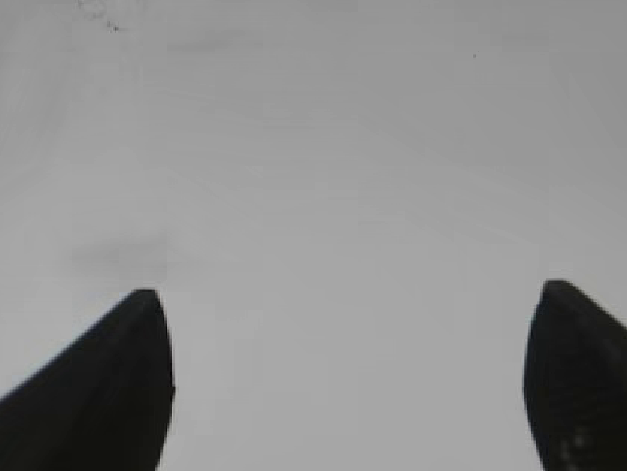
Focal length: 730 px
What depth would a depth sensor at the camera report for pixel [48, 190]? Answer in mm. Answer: roughly 392 mm
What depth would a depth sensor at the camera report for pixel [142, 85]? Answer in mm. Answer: roughly 430 mm
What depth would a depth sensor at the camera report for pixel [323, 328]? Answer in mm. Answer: roughly 349 mm
